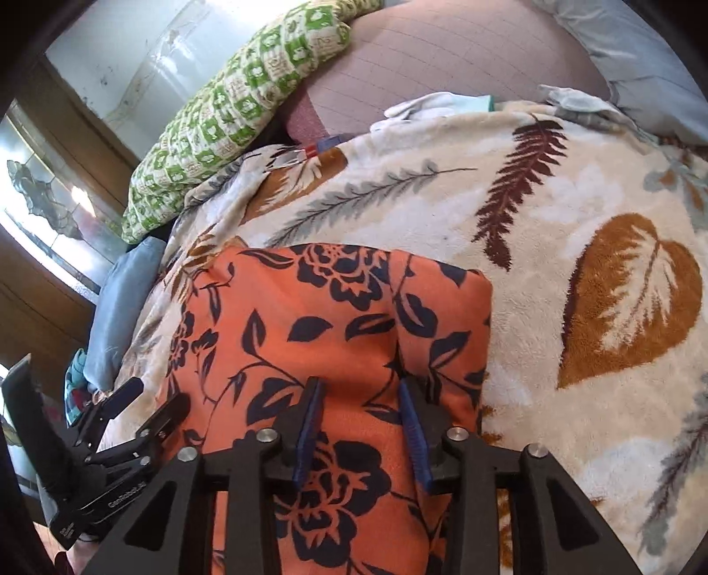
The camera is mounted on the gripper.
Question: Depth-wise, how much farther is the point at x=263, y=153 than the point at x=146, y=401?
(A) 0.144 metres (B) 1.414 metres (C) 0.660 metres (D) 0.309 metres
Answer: A

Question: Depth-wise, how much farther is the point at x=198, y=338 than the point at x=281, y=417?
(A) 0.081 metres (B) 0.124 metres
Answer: A

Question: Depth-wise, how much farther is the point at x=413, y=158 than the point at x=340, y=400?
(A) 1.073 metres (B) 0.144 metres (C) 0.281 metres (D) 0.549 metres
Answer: B

